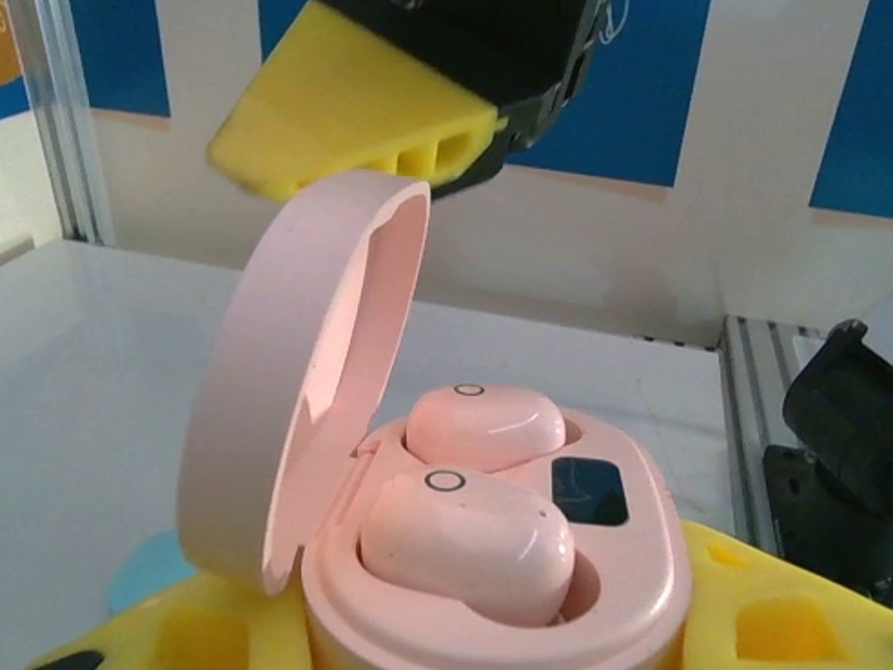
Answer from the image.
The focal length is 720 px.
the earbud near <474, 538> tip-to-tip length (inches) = 0.8
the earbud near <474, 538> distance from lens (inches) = 2.5
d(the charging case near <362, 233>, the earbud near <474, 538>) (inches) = 1.1
